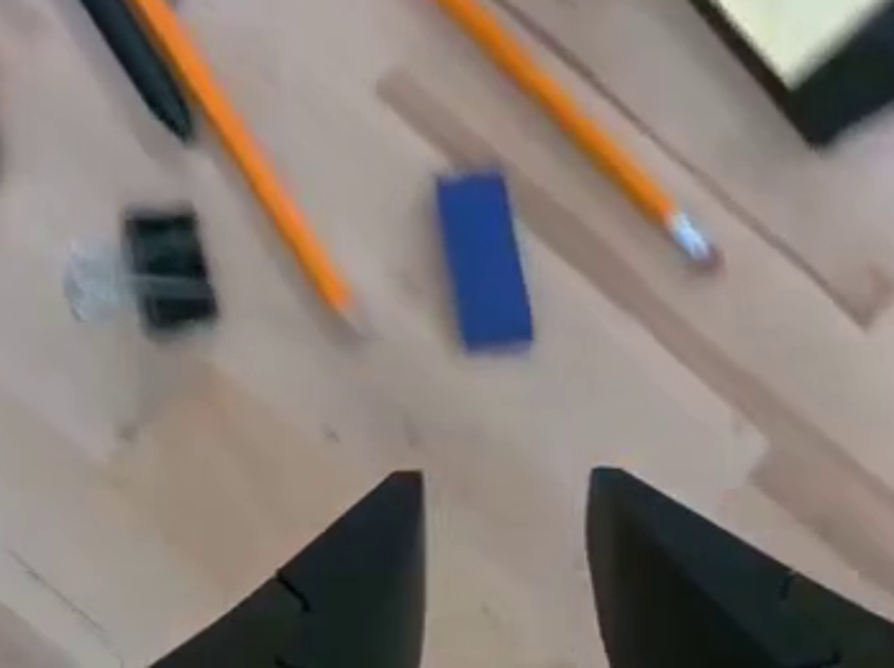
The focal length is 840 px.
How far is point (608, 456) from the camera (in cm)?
24.1
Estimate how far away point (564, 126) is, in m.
0.239
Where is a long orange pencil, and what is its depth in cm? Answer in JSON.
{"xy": [531, 85], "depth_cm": 23.6}
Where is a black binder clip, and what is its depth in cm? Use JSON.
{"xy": [162, 262], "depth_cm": 22.8}
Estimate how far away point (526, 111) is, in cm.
24.0
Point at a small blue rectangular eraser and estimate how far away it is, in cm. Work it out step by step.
Position in the image: (482, 259)
Edge pixels: (465, 172), (499, 351)
Size in pixels = √((499 - 465)² + (351 - 172)²) = 182 px
Actual size ≈ 5.0 cm
Distance = focal length × actual size / size in pixels = 840 × 5.0 / 182 = 23.1 cm
